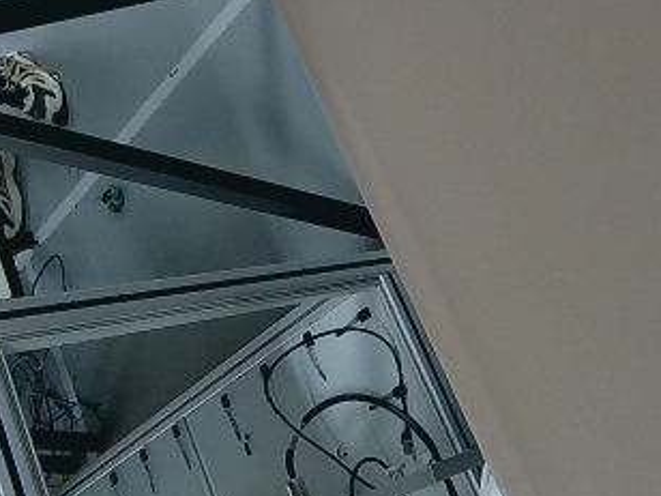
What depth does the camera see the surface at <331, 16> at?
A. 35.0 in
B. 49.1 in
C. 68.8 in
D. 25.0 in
D. 25.0 in
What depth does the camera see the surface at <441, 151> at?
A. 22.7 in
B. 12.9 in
A. 22.7 in
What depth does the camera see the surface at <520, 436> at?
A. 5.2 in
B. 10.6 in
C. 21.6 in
C. 21.6 in
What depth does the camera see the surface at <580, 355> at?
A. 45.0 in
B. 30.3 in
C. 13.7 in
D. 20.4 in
D. 20.4 in
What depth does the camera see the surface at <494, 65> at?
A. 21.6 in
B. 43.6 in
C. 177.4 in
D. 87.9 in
A. 21.6 in
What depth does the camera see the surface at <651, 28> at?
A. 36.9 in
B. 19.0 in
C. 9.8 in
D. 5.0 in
B. 19.0 in
